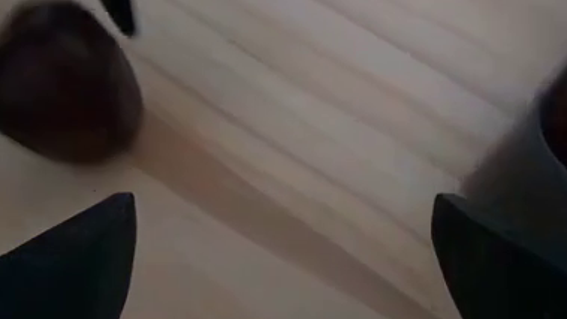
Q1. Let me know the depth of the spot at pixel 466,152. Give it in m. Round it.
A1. Roughly 0.25 m.

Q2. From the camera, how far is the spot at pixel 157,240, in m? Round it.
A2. Roughly 0.22 m.

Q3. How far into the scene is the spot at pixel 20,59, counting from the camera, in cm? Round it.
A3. Roughly 17 cm.

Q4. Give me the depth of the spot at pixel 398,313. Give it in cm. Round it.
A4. Roughly 22 cm.

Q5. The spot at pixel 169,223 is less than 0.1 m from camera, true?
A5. Nope.

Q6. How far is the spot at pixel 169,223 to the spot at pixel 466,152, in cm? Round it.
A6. Roughly 15 cm.

